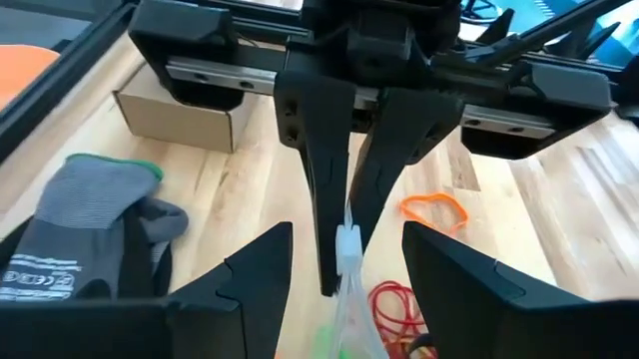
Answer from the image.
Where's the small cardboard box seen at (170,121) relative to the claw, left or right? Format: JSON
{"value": "left"}

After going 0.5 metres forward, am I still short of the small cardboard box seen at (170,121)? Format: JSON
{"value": false}

